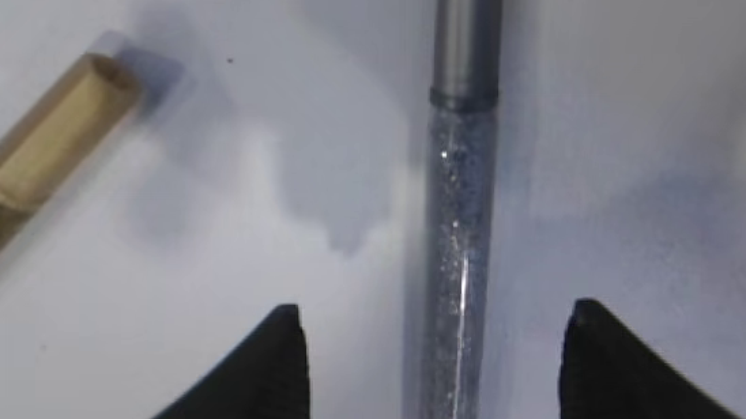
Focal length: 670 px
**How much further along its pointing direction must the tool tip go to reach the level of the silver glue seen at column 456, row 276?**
0.8 inches

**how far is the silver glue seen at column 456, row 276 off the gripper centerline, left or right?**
0.2 inches right

